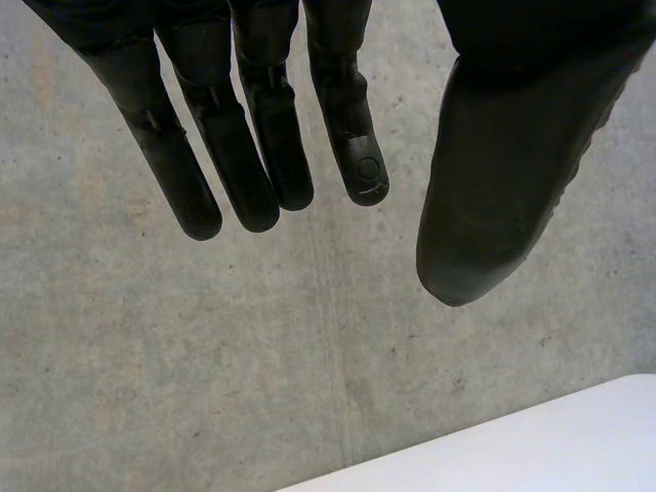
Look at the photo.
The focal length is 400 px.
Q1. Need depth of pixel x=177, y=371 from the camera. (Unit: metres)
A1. Around 0.533 m.

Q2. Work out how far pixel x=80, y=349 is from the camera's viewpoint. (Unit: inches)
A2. Around 19.6 in.

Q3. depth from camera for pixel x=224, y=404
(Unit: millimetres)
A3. Around 548 mm.

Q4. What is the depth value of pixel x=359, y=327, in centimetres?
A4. Around 62.8 cm.

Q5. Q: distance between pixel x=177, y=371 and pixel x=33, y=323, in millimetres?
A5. Around 181 mm.

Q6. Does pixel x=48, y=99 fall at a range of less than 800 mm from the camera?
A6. Yes.

